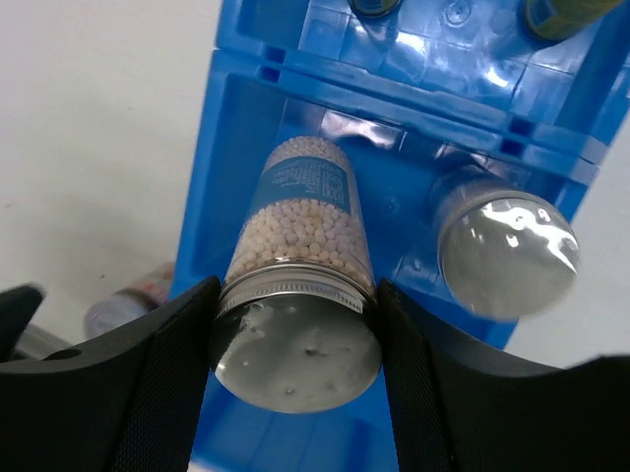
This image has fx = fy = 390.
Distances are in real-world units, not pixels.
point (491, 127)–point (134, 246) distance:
0.35 metres
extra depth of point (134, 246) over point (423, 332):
0.31 metres
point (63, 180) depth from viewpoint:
0.40 metres
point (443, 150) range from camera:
0.30 metres
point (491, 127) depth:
0.19 metres
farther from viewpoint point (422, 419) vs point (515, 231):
point (515, 231)
